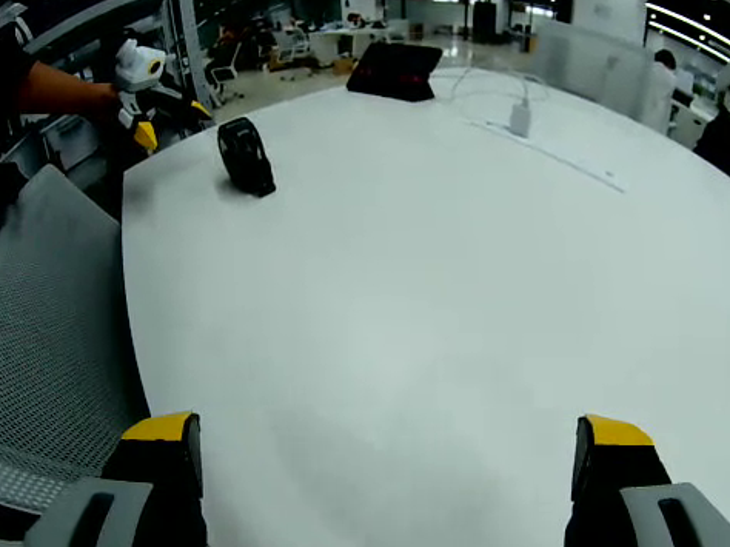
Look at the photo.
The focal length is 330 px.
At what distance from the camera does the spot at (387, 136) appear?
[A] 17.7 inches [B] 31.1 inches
[A]
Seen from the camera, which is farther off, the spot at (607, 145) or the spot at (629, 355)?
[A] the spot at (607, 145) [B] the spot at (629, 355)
[A]
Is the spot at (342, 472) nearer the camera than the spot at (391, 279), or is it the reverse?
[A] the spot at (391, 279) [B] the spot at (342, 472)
[B]
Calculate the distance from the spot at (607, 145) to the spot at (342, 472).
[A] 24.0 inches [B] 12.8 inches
[A]
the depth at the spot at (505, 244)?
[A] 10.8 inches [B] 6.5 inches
[A]
